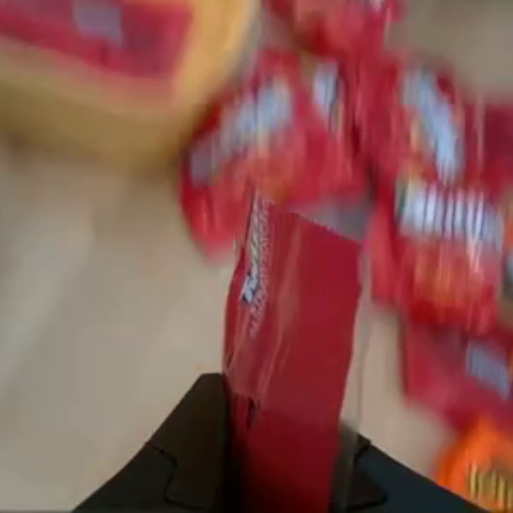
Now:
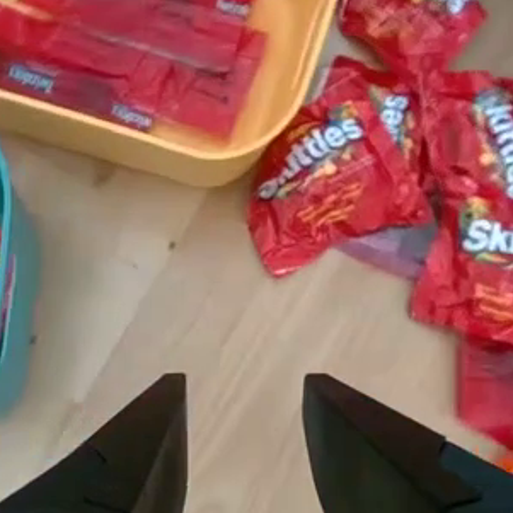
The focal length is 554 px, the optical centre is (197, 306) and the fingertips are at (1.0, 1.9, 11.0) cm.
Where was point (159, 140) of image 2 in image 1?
[78, 93]
